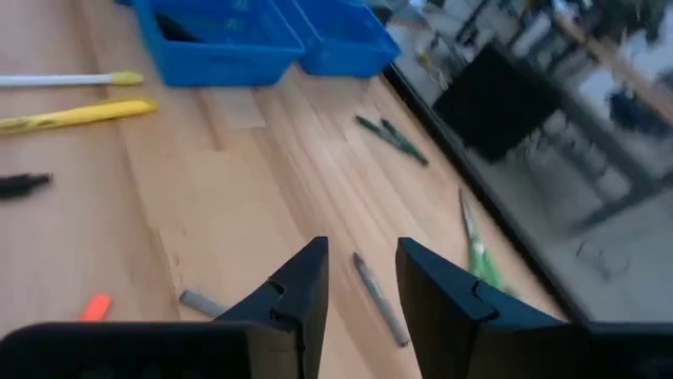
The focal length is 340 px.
point (147, 213)-to-point (375, 257) depth gap - 7.3 cm.
the grey pen near (380, 300) depth value - 29.3 cm.
more remote of point (372, 301) and point (274, 76) - Point (274, 76).
